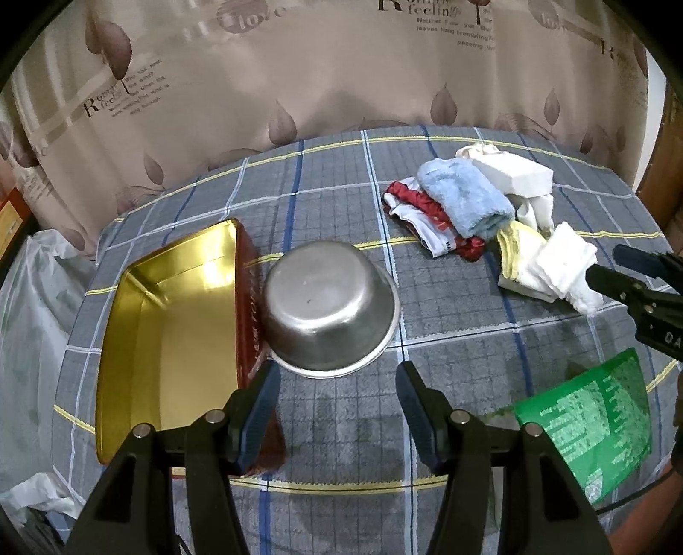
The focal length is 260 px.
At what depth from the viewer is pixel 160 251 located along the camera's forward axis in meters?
0.252

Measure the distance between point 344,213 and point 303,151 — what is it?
0.175 meters

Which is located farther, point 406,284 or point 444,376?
point 406,284

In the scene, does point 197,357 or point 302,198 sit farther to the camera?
point 302,198

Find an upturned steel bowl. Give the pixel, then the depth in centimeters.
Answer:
(328, 307), 18.3 centimeters

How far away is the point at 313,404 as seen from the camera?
18.5cm

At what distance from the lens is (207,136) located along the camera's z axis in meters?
0.360

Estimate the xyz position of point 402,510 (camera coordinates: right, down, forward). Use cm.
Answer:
(4.5, 14.7, 12.9)

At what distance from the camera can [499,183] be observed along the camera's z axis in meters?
0.202

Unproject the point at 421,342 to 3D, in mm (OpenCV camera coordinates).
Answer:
(67, 38, 197)

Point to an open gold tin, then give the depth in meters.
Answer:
(170, 333), 0.239 meters

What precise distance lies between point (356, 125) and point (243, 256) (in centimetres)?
31.7

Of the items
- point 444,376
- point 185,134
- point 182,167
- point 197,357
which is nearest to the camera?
point 444,376

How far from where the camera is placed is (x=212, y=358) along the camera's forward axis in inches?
8.52

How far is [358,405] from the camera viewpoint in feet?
0.587

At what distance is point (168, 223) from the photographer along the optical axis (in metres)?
0.355

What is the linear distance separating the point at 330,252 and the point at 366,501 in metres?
0.190

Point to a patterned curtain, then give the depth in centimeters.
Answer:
(341, 77), 30.1 centimeters

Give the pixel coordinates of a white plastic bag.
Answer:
(26, 299)

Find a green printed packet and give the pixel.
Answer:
[597,413]

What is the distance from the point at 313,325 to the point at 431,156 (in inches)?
12.64

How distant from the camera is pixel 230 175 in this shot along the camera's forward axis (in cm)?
38.9
